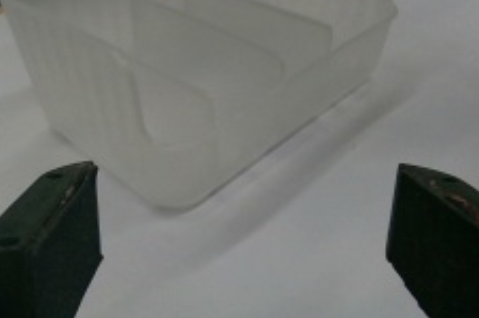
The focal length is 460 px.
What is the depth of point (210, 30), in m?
0.27
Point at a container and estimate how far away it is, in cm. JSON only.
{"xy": [174, 113], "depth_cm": 23.9}
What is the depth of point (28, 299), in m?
0.07
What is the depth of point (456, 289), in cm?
7.8
